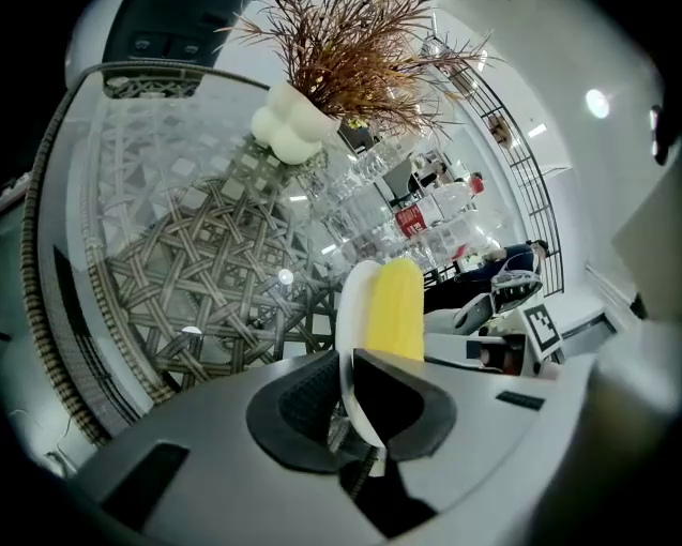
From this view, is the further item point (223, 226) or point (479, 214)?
point (479, 214)

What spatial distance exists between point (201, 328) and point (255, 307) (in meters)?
0.042

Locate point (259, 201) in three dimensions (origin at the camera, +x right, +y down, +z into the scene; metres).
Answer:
(-0.087, -0.076, 0.154)

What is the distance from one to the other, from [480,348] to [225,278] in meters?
0.239

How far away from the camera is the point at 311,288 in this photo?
16.8 centimetres

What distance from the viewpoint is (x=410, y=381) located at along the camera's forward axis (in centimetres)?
6.2

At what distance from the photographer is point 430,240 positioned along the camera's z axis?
240 millimetres

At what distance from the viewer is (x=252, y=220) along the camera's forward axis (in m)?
0.142

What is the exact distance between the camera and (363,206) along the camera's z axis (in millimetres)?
345

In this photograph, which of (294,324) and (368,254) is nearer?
(294,324)

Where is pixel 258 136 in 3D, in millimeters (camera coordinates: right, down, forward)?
(-102, -168, 151)

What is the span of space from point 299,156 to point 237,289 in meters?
0.177

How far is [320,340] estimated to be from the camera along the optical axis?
0.500 ft

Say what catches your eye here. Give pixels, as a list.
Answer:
- white round plate [349, 303]
- white vase [287, 123]

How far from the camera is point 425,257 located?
24.3 centimetres

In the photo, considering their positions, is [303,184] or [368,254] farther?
[368,254]

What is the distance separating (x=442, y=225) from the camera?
0.230m

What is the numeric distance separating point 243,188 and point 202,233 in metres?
0.069
